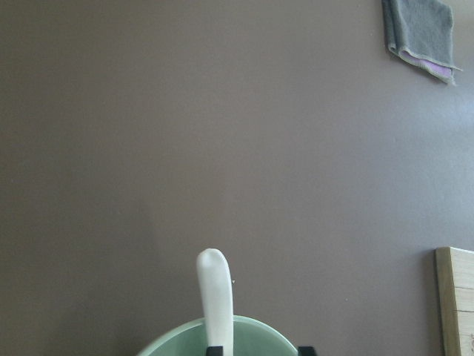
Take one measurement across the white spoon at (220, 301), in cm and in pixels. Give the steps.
Real size ≈ 1.6 cm
Opposite edges: (202, 304), (232, 300)
Apparent size = √((232 - 202)² + (304 - 300)²) = 30 px
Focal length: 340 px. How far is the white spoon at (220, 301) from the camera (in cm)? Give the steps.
Distance = focal length · real size / apparent size = 340 · 1.6 / 30 = 18.1 cm
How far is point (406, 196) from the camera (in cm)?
37.1
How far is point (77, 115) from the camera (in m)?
0.24
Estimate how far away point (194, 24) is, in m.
0.30
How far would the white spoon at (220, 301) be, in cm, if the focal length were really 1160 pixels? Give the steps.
Distance = focal length · real size / apparent size = 1160 · 1.6 / 30 = 61.9 cm
